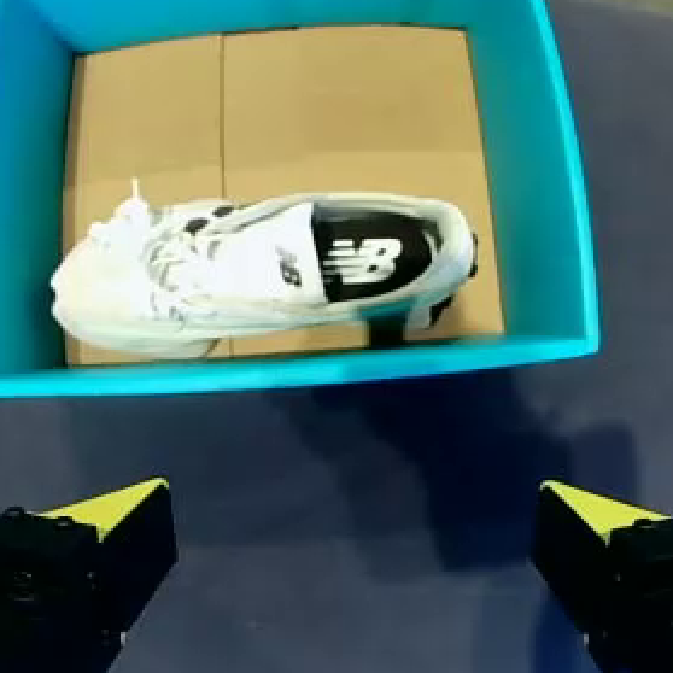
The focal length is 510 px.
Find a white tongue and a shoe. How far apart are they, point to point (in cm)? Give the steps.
White tongue: pixel (266, 261), depth ≈ 27.2 cm
Shoe: pixel (170, 281), depth ≈ 28.6 cm
Gap across the image ≈ 6.2 cm
Depth gap = 28.6 − 27.2 = 1.4 cm
Total distance = √(gap across the image² + depth gap²) = √(6.2² + 1.4²) = 6.4 cm
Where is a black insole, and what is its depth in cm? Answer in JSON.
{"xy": [375, 254], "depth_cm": 33.4}
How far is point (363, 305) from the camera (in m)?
0.285
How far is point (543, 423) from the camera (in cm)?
39.1
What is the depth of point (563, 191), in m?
0.267
